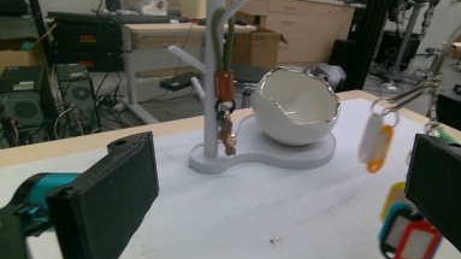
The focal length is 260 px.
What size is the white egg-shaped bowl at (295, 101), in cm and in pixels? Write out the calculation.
True span ≈ 12.7 cm
Edge pixels: (254, 93), (335, 124)
Apparent span = √((335 - 254)² + (124 - 93)²) = 87 px
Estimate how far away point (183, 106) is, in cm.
200.5
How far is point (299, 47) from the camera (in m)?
3.154
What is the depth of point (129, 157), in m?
0.071
